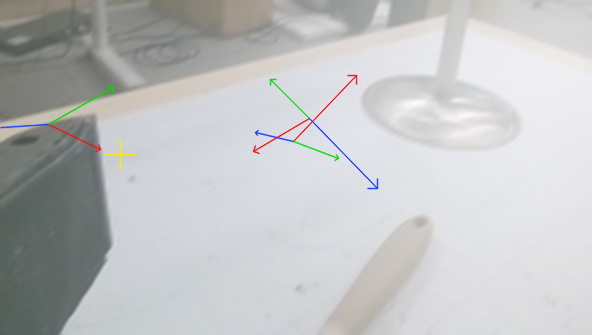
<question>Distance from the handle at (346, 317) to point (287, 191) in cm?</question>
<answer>12.9cm</answer>
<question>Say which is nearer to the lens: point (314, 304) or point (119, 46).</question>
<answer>point (314, 304)</answer>
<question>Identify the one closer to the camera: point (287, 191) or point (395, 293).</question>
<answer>point (395, 293)</answer>
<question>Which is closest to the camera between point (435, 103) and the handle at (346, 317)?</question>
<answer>the handle at (346, 317)</answer>
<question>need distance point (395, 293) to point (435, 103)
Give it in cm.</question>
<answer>25.3cm</answer>
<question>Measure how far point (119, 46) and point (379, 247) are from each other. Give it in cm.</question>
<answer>210.2cm</answer>
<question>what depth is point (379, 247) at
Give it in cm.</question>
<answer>37.4cm</answer>
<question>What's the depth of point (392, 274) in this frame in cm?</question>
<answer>33.5cm</answer>
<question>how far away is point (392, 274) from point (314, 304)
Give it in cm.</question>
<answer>4.7cm</answer>
